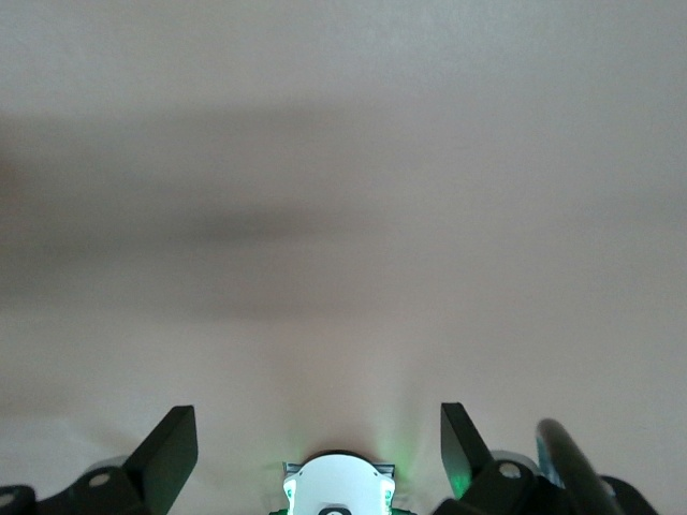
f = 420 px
Can you tell if point [623, 279] is closer to the camera than point [625, 131]? True or false?
False.

Can you tell if point [116, 164] is closer to the camera than point [383, 447]? True or false?
True.

Can you tell if point [177, 68] is closer to the camera than point [618, 347]? True or false?
True.

How far does the camera sit from point [160, 309] in centimeters? Round it. Just the number.
57

What is the distance between point [618, 347] and point [623, 279], measured point to point in centimeters? Round it. Just the number.
11

